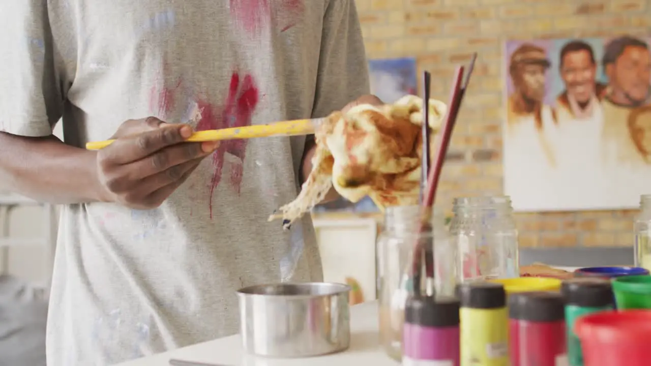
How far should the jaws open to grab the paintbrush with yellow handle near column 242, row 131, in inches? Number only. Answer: 0.4
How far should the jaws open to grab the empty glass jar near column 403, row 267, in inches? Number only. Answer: 3.0
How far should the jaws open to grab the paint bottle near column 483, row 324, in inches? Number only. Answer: 1.6
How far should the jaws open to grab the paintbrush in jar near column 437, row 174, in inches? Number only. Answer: 0.3
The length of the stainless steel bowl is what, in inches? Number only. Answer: 4.0
